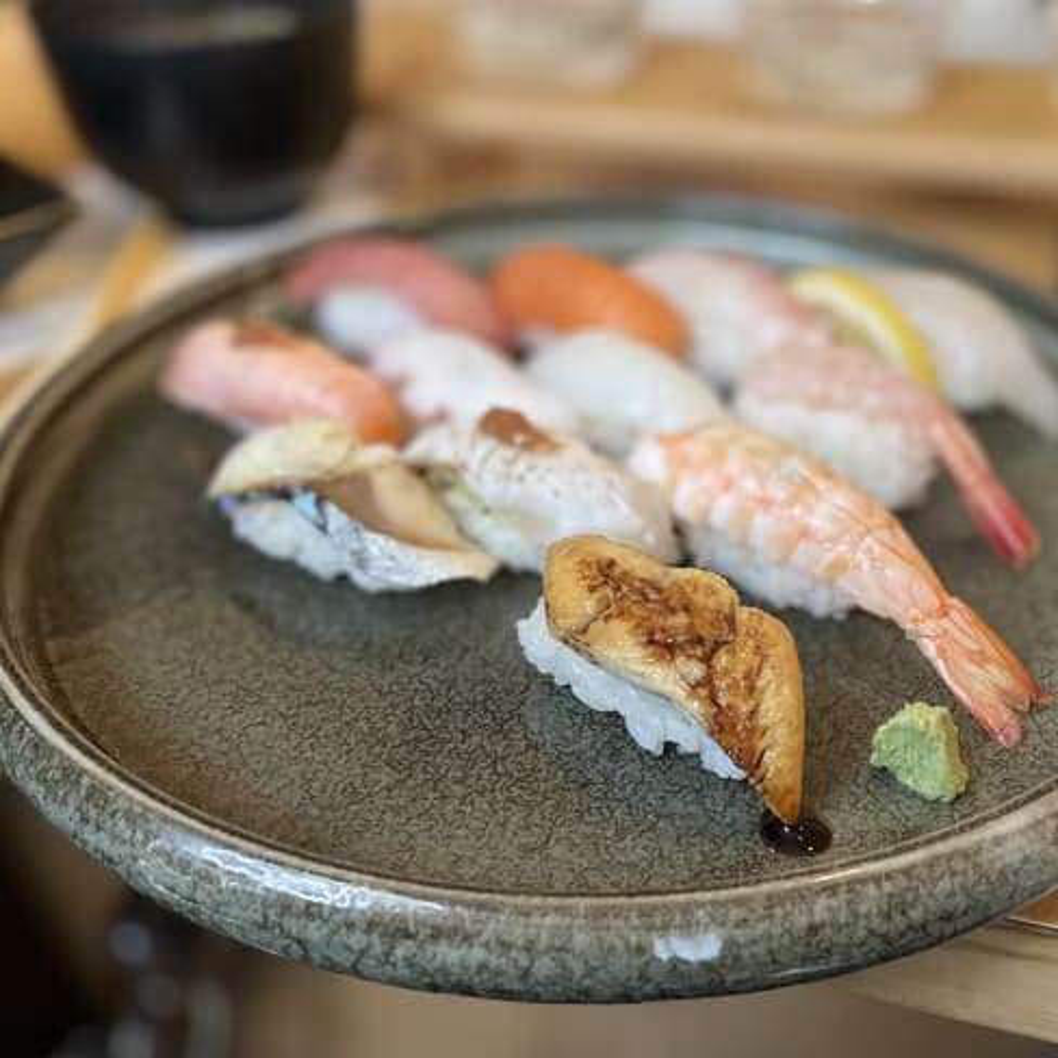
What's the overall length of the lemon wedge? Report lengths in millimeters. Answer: 46
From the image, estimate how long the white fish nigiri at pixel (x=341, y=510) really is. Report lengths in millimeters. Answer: 67
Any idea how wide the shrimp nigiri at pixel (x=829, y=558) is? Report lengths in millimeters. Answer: 30
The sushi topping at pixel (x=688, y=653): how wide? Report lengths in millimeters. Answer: 25
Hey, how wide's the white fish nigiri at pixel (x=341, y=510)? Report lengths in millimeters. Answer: 32
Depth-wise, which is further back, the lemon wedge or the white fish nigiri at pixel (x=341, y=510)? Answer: lemon wedge
